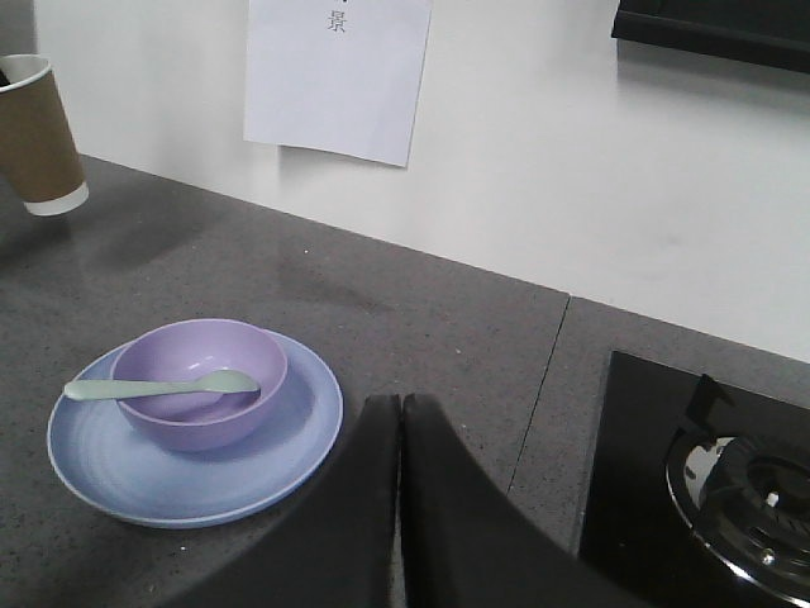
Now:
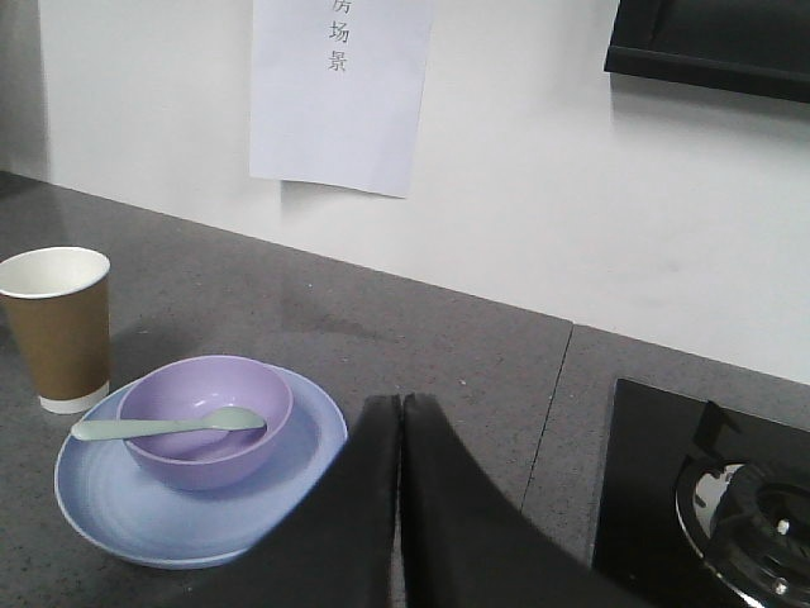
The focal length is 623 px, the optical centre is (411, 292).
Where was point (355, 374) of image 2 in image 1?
[350, 341]
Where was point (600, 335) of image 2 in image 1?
[596, 307]
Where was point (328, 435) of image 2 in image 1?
[322, 400]
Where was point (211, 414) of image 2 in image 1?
[206, 377]
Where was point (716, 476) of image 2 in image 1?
[707, 449]
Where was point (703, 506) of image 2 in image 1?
[693, 477]
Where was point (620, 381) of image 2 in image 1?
[615, 354]
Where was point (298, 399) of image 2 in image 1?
[292, 364]
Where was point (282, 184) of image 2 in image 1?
[280, 149]
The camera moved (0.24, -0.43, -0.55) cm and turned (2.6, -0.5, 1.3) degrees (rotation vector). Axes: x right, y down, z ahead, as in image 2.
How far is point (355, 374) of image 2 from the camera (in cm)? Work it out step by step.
Same point in image 1: (350, 341)
Lens distortion: small
With the camera's turn undone = (350, 341) rotated by (-2.6, 0.5, -1.3) degrees = (357, 371)
Shift in y = 371 - 374 = -3 px, too small to triangulate
Depth ≈ 64.5 cm
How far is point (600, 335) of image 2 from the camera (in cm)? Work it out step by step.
Same point in image 1: (596, 307)
Lens distortion: small
With the camera's turn undone = (596, 307) rotated by (-2.6, 0.5, -1.3) degrees = (603, 331)
Shift in y = 331 - 335 = -4 px, too small to triangulate
Depth ≈ 76.1 cm
